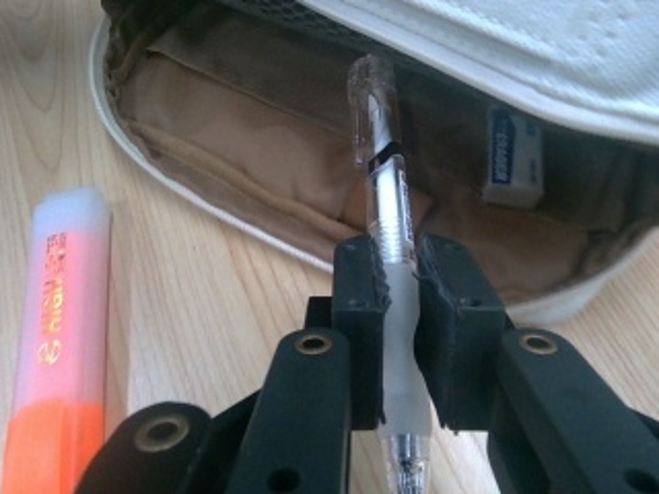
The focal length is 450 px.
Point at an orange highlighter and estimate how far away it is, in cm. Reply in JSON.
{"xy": [56, 422], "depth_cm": 12.6}
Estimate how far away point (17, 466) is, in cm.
12.1
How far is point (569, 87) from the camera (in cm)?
9.0
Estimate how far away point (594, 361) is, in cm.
13.5
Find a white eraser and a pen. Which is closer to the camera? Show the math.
White eraser: pixel (513, 178), depth ≈ 14.7 cm
Pen: pixel (404, 429), depth ≈ 8.5 cm
Depths: 8.5 < 14.7
Answer: pen
